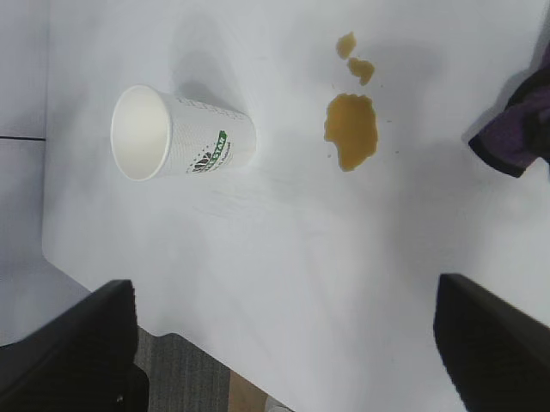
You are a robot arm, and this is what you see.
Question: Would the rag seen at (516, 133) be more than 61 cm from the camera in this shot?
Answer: No.

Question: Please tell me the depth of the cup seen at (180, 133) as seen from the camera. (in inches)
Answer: About 13 in from the camera.

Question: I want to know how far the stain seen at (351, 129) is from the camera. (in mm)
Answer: Around 364 mm.

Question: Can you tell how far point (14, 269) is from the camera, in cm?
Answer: The depth is 75 cm.

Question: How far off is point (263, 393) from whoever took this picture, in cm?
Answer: About 43 cm.

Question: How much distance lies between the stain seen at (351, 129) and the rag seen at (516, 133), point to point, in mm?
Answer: Just about 132 mm.

